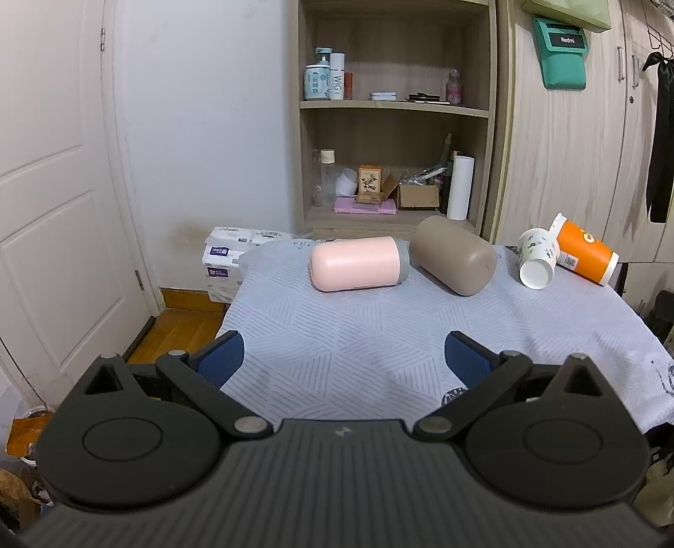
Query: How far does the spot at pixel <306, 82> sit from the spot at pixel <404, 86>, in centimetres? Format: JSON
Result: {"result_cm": 36.7}
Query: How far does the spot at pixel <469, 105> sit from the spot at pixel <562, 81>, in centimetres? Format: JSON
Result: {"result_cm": 31.2}
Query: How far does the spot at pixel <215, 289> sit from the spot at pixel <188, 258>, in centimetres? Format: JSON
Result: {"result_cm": 42.4}
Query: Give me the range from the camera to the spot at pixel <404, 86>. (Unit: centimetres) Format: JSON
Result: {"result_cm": 85.5}
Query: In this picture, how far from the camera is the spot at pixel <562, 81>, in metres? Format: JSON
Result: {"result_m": 0.487}
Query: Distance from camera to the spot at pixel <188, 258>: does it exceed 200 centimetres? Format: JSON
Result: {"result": false}
